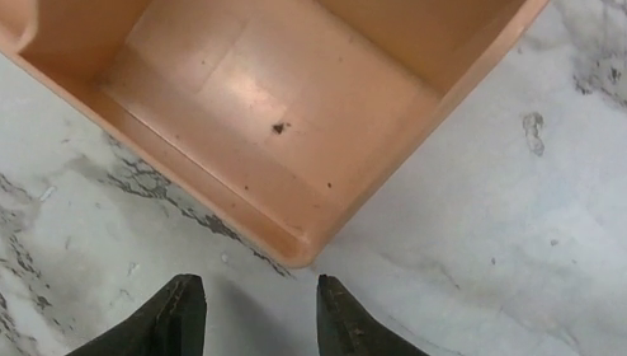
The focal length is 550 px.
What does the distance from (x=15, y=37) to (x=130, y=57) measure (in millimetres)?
39

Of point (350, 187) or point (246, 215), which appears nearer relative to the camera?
point (246, 215)

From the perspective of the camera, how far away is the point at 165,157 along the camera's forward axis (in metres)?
0.136

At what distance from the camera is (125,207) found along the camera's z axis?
6.51 inches

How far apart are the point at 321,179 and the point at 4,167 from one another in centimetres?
9.9

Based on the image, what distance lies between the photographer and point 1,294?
16.6cm

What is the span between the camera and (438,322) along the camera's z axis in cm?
16.4

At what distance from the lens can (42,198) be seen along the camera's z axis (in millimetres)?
166

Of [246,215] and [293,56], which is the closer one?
[246,215]

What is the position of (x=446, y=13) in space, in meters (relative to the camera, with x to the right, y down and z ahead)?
(0.025, -0.031, 0.108)

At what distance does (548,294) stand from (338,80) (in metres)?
0.088

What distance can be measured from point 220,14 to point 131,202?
0.062m

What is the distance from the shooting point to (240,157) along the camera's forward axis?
0.162m

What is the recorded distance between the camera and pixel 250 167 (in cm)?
16.2

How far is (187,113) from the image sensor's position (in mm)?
163

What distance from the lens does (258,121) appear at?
0.162 metres

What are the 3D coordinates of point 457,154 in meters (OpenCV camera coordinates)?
(0.042, -0.007, 0.164)

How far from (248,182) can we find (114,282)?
5.2 centimetres

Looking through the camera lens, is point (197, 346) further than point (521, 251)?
No

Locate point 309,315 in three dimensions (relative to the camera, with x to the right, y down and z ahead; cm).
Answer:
(-0.2, 4.2, 16.4)
